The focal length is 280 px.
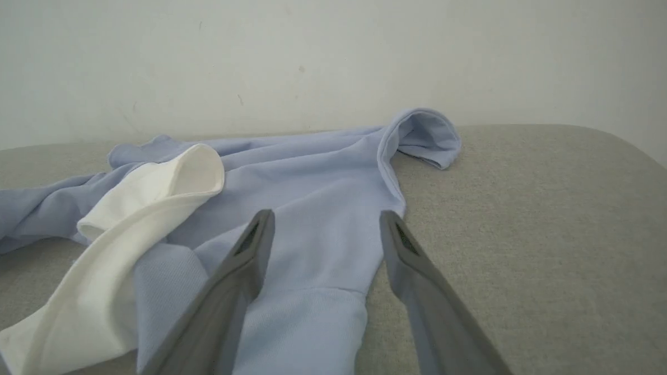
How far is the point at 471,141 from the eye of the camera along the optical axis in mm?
326

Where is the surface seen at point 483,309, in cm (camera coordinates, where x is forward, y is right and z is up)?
(16.7, 9.0, -7.4)

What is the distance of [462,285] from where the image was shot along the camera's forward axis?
0.589ft

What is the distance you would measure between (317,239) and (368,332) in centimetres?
7.0

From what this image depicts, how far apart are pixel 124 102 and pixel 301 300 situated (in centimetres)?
58.5

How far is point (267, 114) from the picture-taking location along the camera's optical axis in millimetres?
516

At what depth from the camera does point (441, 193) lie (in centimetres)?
25.0

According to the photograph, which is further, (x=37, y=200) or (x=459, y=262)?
(x=37, y=200)

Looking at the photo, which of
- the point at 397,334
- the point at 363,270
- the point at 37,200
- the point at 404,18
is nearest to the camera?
the point at 397,334

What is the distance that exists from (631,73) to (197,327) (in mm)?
633

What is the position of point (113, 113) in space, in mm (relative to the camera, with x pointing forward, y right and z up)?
(545, -455, 153)

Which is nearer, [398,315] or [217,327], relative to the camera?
[217,327]

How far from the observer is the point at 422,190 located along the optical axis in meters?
0.25

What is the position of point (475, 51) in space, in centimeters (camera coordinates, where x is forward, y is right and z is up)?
(41.1, 21.4, 20.5)

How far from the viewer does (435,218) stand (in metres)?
0.23

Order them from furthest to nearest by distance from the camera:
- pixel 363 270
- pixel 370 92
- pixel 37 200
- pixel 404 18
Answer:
pixel 370 92 > pixel 404 18 > pixel 37 200 > pixel 363 270

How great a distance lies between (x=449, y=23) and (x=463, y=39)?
33mm

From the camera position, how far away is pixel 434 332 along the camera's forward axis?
6.5 centimetres

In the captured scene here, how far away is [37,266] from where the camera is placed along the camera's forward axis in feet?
0.69

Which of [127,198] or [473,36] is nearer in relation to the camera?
[127,198]

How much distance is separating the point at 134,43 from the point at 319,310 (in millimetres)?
537

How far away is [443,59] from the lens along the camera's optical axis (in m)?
0.42

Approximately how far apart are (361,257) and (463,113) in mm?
394
